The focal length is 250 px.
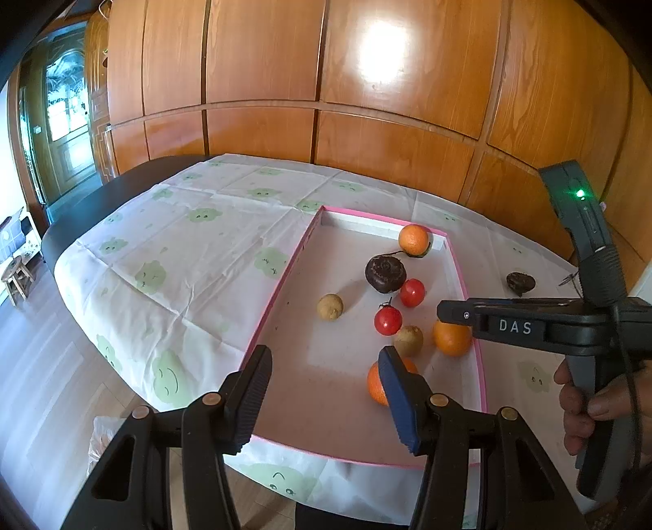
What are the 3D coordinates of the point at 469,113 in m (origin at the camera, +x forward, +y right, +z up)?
(0.366, 0.304, 0.357)

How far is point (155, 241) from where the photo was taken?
0.31 m

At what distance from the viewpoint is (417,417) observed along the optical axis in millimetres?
68

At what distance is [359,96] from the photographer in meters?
0.43

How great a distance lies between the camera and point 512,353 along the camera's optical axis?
0.22 metres

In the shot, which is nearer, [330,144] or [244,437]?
[244,437]

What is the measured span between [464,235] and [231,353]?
0.41m

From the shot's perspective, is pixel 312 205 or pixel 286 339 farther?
pixel 312 205

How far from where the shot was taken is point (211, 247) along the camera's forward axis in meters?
0.30

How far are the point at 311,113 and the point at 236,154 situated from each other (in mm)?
253

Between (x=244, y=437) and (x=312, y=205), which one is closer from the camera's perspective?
(x=244, y=437)

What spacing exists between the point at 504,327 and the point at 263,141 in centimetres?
68.3

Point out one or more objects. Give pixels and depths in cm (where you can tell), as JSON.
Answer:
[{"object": "orange", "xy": [451, 337], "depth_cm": 19.7}, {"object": "wood-panelled wall", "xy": [366, 135], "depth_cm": 49.1}, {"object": "wooden floor", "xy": [36, 367]}, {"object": "dark fruit", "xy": [520, 282], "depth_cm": 28.5}, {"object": "pink-rimmed tray", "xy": [280, 285], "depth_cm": 22.7}]

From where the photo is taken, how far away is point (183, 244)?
30.8 centimetres

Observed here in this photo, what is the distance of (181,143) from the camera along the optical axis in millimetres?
668

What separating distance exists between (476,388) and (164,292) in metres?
0.33

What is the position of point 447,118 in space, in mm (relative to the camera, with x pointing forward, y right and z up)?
(396, 261, 351)

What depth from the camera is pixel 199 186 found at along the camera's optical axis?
0.45m
